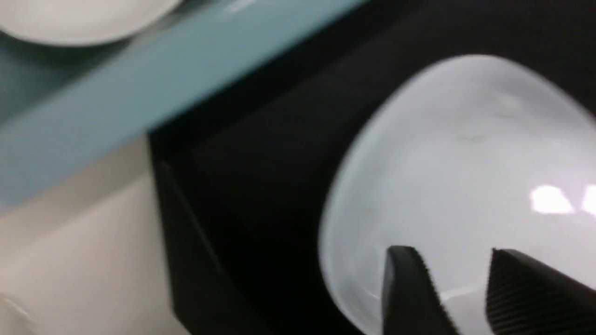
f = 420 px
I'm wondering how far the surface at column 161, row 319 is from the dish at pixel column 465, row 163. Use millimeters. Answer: 149 millimeters.
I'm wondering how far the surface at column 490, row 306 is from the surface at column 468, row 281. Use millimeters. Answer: 86 millimeters.
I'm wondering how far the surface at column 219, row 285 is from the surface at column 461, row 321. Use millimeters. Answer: 108 millimeters.
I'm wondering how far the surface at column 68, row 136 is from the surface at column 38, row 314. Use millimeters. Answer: 137 millimeters.
